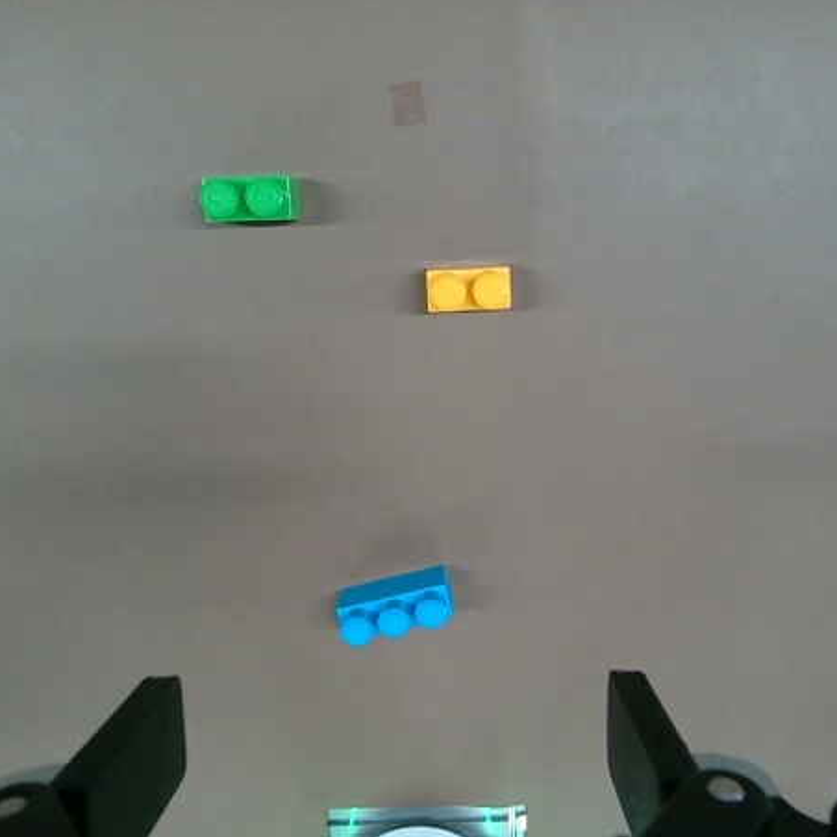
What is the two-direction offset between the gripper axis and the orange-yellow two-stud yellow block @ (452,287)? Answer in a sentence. Move the gripper 16 mm to the right and 123 mm up.
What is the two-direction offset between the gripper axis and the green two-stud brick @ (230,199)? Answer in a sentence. To line the gripper up with the green two-stud brick @ (230,199) in its own frame, it should move 140 mm to the left and 183 mm up.
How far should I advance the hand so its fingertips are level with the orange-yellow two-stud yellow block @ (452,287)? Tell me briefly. 376 mm or so.
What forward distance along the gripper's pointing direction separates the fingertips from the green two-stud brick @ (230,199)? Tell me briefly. Approximately 354 mm.
